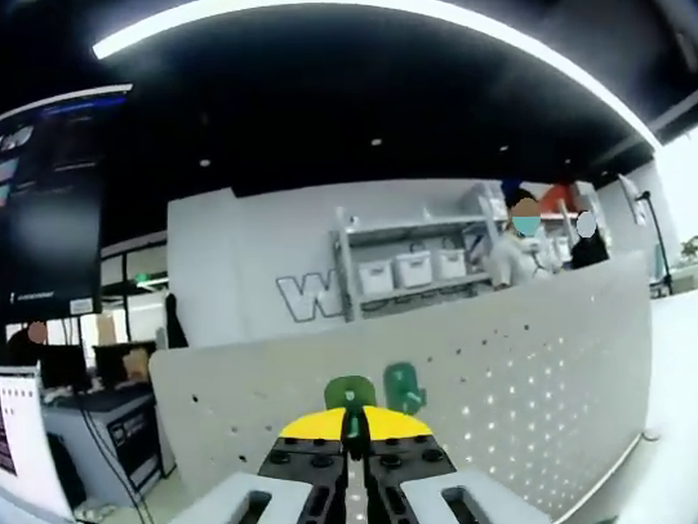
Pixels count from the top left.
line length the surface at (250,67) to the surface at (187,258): 187.4 cm.
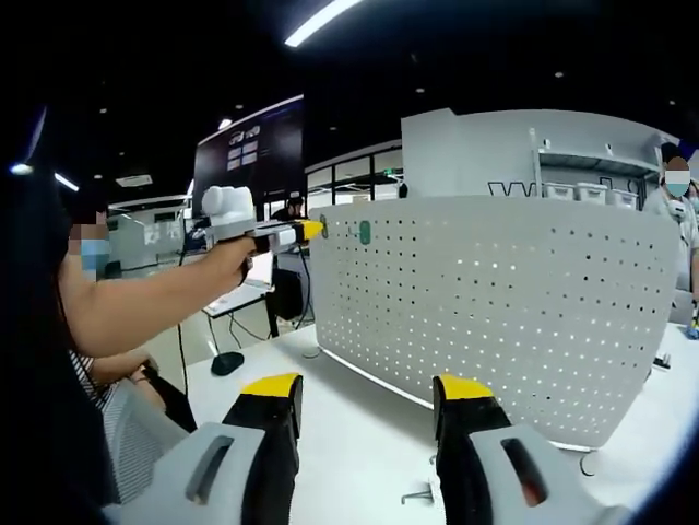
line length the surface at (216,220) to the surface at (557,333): 47.4 cm.
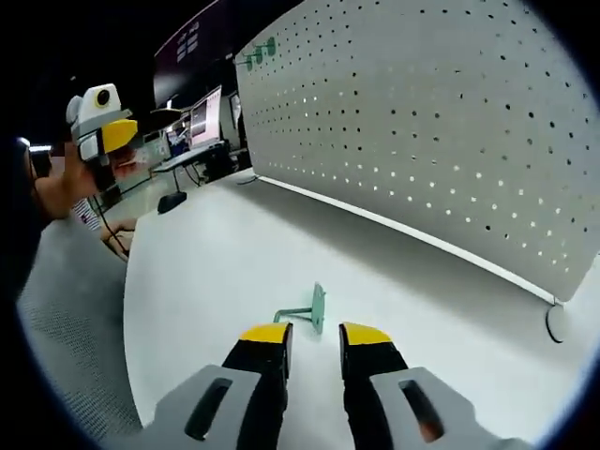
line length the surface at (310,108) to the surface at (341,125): 6.8 cm.
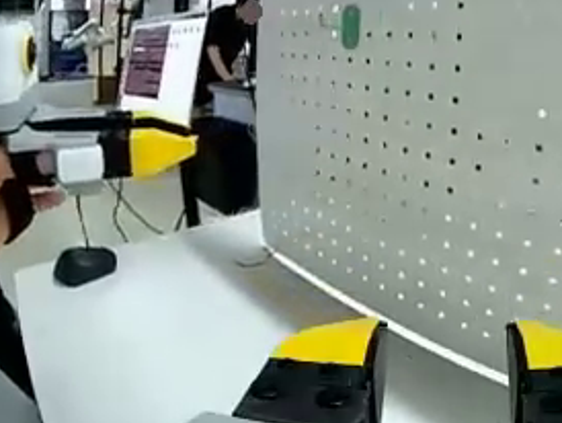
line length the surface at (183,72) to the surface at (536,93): 70.4 cm.
